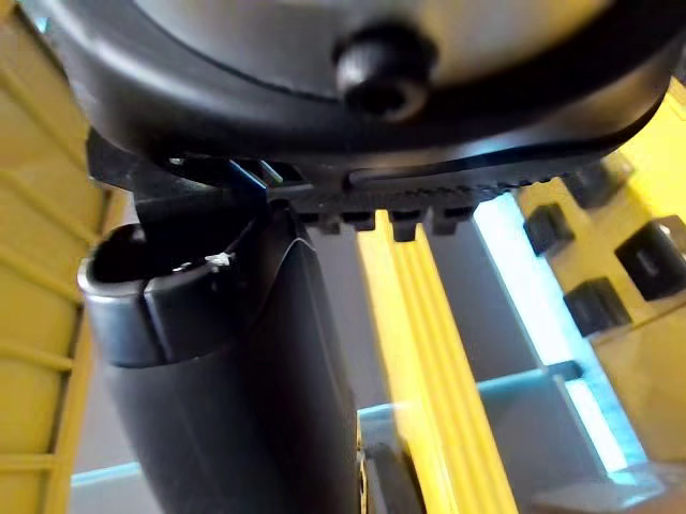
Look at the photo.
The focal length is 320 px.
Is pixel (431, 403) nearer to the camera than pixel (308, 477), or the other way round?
Pixel (308, 477).
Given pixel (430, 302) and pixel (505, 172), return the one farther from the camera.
Pixel (430, 302).
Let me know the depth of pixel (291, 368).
0.062 meters.
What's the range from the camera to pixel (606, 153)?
0.063 meters.
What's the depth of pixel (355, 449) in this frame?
0.088 meters.
